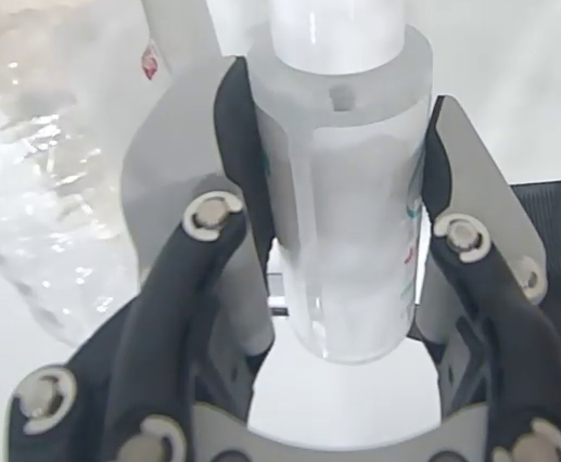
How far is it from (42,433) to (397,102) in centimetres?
7.6

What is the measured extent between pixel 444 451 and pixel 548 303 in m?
0.035

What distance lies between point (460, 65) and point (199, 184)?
10.9 centimetres

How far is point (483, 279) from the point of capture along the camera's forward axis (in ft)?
0.276

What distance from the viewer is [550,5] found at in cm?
14.3

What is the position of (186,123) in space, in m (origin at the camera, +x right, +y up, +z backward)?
(-0.020, 0.022, -0.109)

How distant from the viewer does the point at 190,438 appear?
2.69 inches

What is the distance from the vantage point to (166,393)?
7.3cm

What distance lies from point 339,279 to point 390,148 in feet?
0.136

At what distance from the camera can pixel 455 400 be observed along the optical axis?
88 mm

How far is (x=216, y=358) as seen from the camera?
0.088 meters

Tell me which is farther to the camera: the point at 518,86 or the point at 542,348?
the point at 518,86

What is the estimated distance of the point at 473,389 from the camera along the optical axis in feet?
0.265

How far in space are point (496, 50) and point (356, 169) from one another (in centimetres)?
9.0

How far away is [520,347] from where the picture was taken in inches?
2.93

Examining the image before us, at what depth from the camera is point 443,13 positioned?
0.486 ft

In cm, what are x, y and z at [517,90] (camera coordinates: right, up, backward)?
(8.4, 4.8, -17.1)

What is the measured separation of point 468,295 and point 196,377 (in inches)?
1.68

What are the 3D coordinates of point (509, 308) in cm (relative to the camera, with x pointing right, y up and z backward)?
(3.5, -1.2, -8.0)
